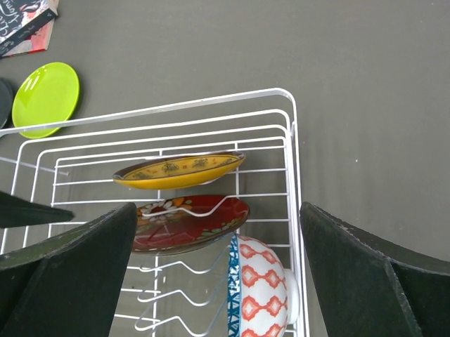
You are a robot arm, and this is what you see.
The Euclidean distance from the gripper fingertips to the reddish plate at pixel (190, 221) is 14.6 centimetres.
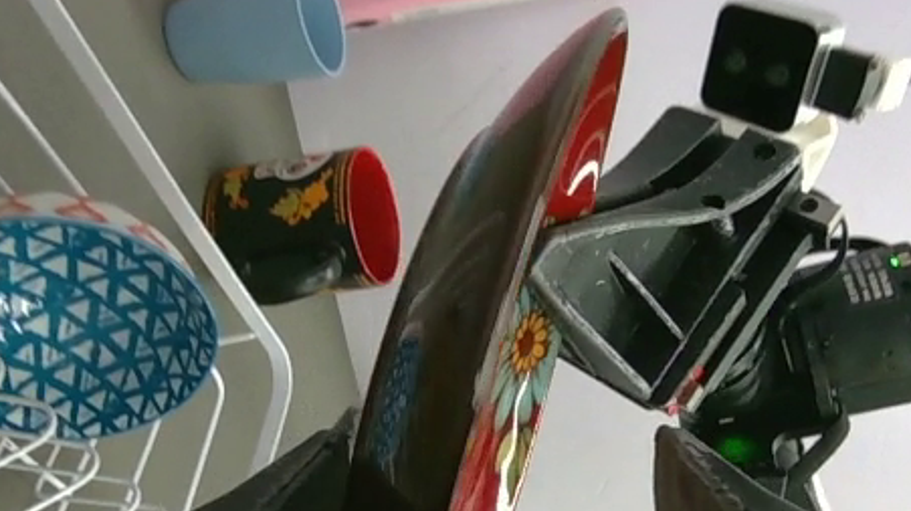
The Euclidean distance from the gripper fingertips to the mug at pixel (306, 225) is 42.2 centimetres.
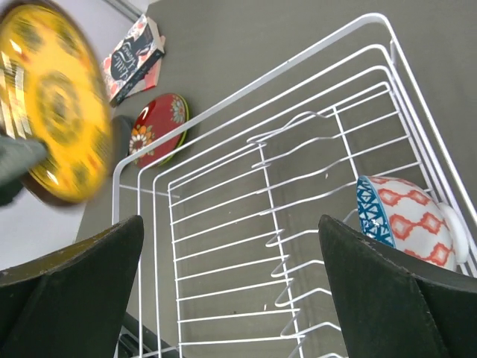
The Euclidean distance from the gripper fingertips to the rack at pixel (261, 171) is 28.4 centimetres.
